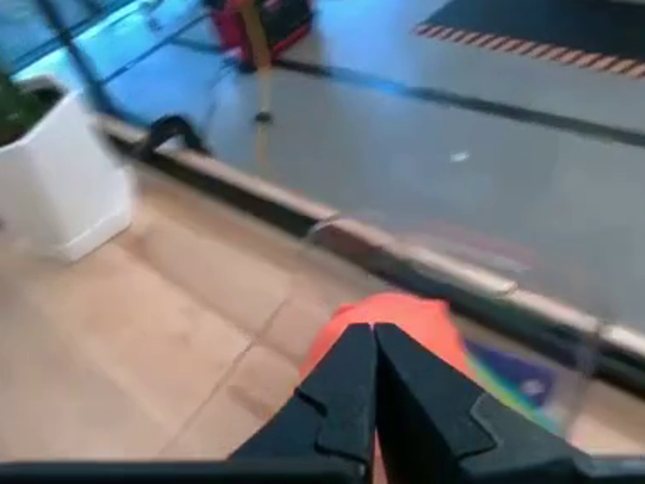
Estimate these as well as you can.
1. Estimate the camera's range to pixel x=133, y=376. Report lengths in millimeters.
430
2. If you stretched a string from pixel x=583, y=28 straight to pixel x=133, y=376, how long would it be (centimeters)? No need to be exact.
252
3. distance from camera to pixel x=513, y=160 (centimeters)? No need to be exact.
188
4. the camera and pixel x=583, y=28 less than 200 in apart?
Yes.
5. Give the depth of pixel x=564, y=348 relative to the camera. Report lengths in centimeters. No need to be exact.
34
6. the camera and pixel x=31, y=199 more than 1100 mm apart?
No.
